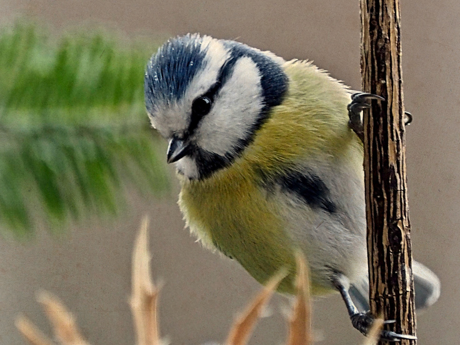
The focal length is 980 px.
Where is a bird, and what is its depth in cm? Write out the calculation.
Location: (270, 165)
Edge pixels: (170, 39), (403, 336)
Span in the image = sqrt((403 - 170)^2 + (336 - 39)^2) = 377 px
Actual span: about 8.5 cm
Depth = focal length * actual span / span in the image = 980 * 8.5 / 377 = 22.1 cm
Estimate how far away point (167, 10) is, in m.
0.28
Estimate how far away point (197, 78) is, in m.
0.21
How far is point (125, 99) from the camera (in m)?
0.17
